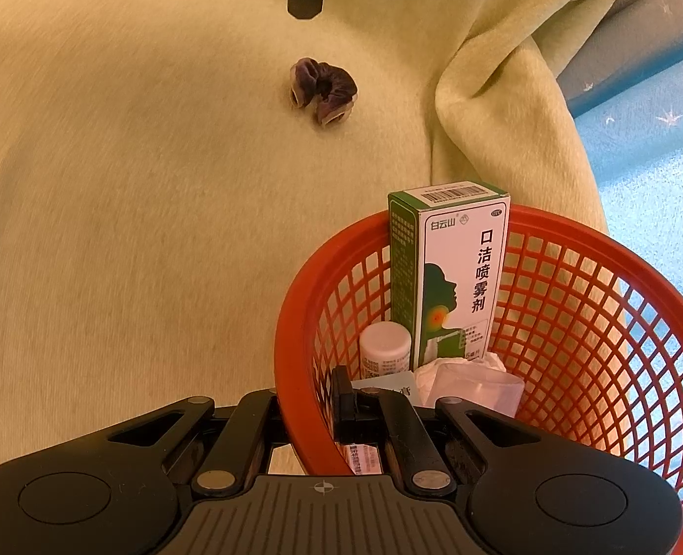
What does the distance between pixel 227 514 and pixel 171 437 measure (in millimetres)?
31

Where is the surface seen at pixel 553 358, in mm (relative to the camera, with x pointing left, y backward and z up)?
(-165, -187, -62)

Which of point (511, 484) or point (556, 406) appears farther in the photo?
point (556, 406)

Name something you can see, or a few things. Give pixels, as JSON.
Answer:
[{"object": "small white jar", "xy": [386, 351]}, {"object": "green-and-white spray box", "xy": [456, 279]}]

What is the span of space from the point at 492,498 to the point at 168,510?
0.214 feet

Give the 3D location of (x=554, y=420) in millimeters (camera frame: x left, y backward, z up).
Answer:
(-176, -183, -115)

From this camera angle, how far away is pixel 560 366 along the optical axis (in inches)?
7.18

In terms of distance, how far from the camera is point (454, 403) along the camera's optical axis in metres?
0.085

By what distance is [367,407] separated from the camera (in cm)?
9.2

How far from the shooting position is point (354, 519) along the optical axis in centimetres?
4.3

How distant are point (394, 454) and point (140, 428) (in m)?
0.070

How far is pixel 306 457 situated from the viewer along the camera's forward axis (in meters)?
0.076

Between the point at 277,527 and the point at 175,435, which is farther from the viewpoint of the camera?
the point at 175,435

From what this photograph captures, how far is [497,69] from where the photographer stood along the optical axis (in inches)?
10.25

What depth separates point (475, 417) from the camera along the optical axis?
78 millimetres

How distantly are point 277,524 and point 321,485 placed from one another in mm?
14

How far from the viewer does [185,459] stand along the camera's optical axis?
0.061 metres
